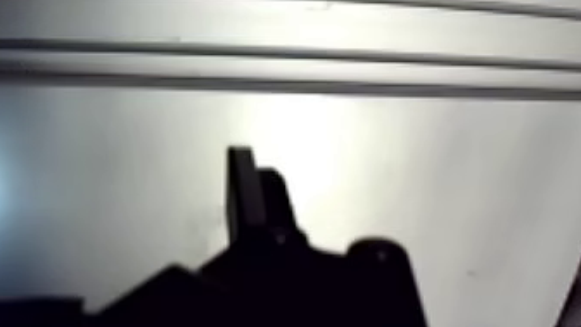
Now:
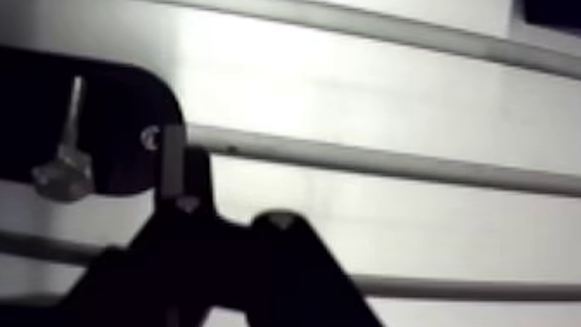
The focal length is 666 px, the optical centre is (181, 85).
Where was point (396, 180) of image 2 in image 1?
out of view
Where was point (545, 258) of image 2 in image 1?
out of view
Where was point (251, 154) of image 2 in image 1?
out of view
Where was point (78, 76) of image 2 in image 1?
out of view
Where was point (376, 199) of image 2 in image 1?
out of view
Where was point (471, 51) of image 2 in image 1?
out of view
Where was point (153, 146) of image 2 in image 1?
out of view
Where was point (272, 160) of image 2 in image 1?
out of view
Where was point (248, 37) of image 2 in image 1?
out of view
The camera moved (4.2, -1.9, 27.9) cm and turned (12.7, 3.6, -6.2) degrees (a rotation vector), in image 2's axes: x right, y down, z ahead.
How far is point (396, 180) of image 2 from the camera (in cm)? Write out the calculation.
Match in image 1: out of view, so can't triangulate
Depth: about 24.1 cm
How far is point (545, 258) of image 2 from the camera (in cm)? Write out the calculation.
Match in image 1: out of view, so can't triangulate
Depth: about 25.0 cm
